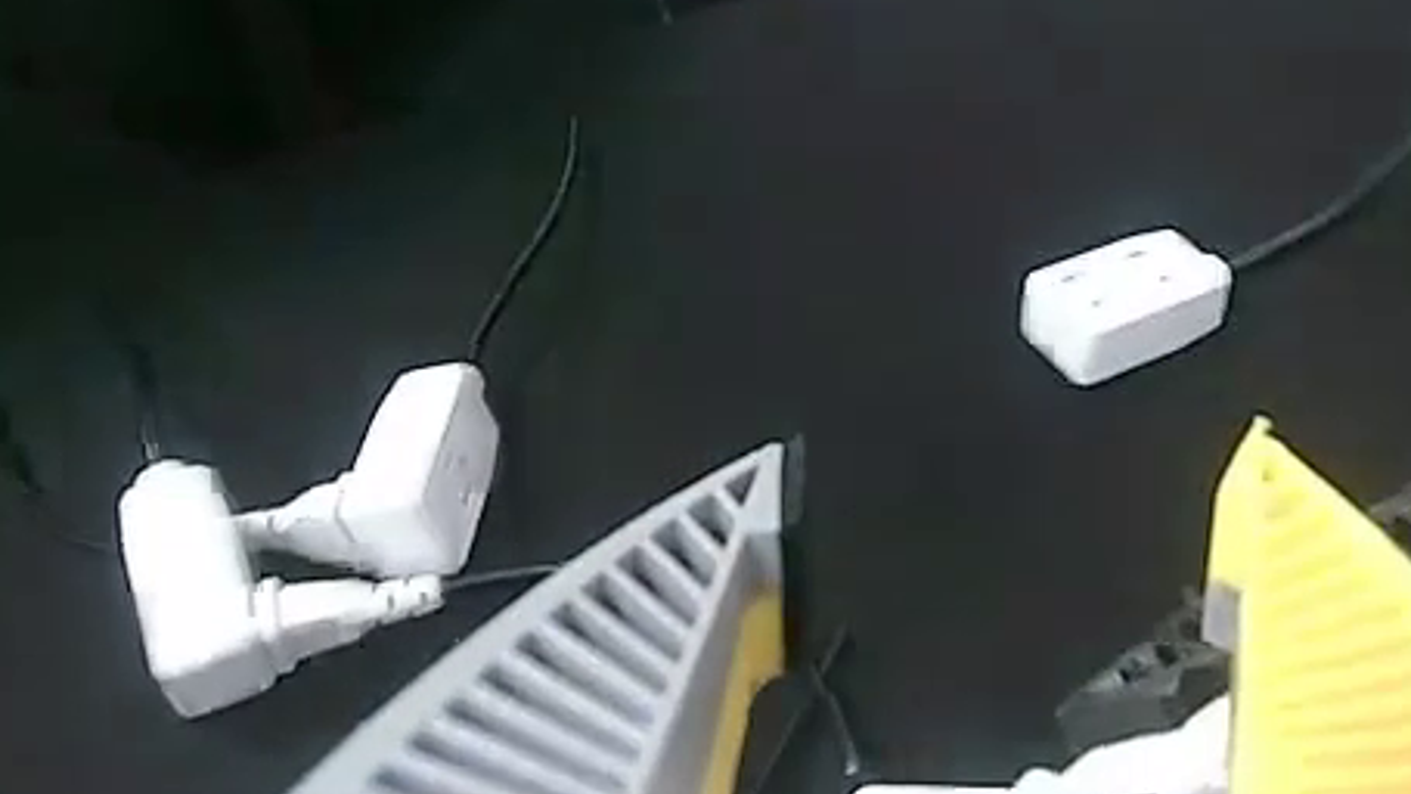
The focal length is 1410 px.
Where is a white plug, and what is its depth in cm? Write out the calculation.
Location: (1136, 299)
Edge pixels: (1028, 339), (1230, 269)
Apparent size = sqrt((1230 - 1028)**2 + (339 - 269)**2) = 214 px
True size ~ 5.5 cm
Distance from the camera = focal length * true size / apparent size = 1410 * 5.5 / 214 = 36.2 cm
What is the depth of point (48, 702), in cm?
32.2
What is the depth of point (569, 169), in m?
0.45
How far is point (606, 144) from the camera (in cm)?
46.3
